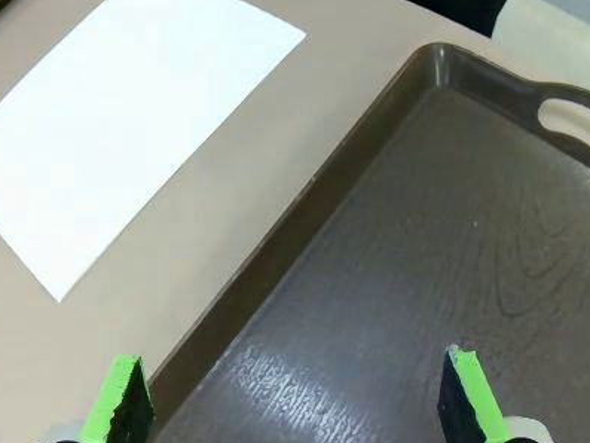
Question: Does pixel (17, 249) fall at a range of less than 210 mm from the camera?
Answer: no

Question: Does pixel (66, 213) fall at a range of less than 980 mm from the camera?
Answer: yes

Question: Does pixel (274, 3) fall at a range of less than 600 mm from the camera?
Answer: yes

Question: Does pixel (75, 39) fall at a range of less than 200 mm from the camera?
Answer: no

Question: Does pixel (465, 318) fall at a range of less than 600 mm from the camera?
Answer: yes

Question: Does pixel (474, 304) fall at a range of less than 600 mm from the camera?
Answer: yes

